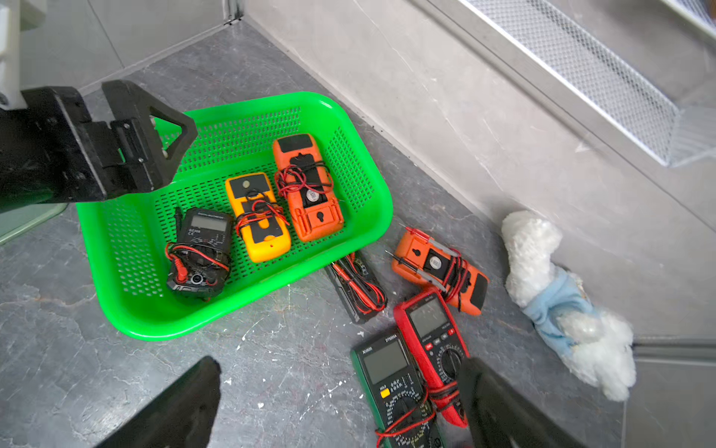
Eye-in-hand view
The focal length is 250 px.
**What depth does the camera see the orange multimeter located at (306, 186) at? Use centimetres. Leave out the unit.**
40.2

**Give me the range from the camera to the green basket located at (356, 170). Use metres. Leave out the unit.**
0.427

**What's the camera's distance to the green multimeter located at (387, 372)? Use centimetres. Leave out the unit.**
36.7

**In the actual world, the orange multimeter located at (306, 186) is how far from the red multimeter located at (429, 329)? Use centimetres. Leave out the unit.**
28.4

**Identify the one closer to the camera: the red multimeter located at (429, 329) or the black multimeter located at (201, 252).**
black multimeter

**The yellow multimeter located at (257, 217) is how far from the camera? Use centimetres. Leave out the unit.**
37.9

